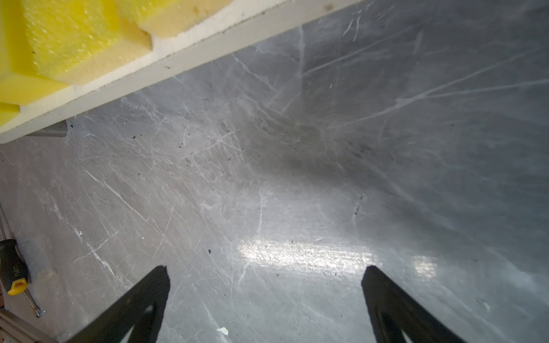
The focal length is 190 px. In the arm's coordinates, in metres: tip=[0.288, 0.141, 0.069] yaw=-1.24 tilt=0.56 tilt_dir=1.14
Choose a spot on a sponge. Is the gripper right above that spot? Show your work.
Sponge: at (84, 42)
Where the gripper would land: (297, 229)
Offset right in the picture ~ -0.077 m
Offset up in the picture ~ 0.105 m
Picture right, in the arm's axes = (cos(yaw), sin(yaw)) = (cos(-1.24), sin(-1.24)) = (0.325, -0.946)
Picture up, in the arm's axes = (-sin(yaw), cos(yaw)) = (0.946, 0.325)
Move = offset right * picture right + offset up * picture up = -0.077 * (0.325, -0.946) + 0.105 * (0.946, 0.325) = (0.074, 0.107) m
Target = tip + move = (0.288, 0.141) + (0.074, 0.107) = (0.362, 0.248) m
Distance to move = sqrt(0.074**2 + 0.107**2) = 0.130 m
Lined up (within 0.02 m)? 0.130 >= 0.02, so no
